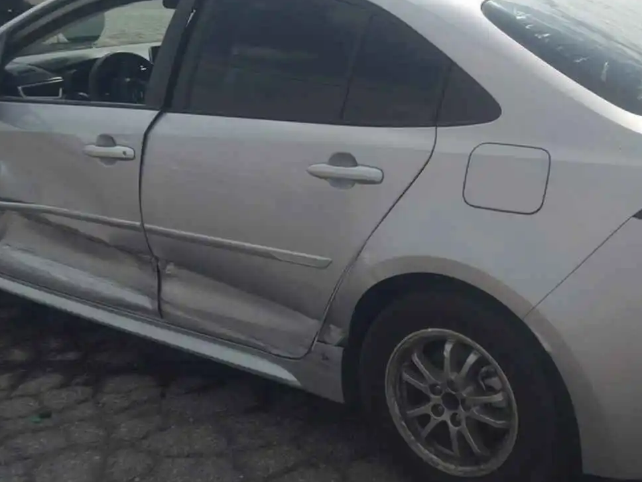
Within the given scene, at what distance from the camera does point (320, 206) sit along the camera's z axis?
3117mm

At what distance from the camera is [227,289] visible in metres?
3.47

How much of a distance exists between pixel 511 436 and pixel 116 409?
163 cm

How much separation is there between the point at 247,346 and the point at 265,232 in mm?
447

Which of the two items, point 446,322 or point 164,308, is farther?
point 164,308

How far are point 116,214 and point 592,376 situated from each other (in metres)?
1.93

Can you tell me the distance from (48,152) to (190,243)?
85 cm

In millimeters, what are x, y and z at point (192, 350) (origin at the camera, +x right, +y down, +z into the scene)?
(-463, 397, 3610)

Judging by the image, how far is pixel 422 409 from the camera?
302 centimetres

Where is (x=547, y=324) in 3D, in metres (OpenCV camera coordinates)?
(0.62, 0.23, 2.64)

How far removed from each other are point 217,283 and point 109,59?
1.30 meters

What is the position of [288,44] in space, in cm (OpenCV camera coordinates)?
(-11, -66, 336)

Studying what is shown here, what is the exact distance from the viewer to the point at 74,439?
3573mm

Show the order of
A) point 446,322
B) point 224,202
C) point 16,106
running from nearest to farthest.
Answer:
point 446,322 → point 224,202 → point 16,106

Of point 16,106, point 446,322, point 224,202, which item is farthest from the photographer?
point 16,106

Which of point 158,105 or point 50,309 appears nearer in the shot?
point 158,105

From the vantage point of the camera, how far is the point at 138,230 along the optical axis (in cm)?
368

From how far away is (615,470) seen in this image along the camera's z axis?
2713mm

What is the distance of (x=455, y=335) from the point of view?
9.35ft

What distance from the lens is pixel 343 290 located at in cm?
311

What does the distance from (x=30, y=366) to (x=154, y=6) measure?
61.3 inches

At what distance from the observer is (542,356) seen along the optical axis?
107 inches

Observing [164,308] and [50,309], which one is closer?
[164,308]
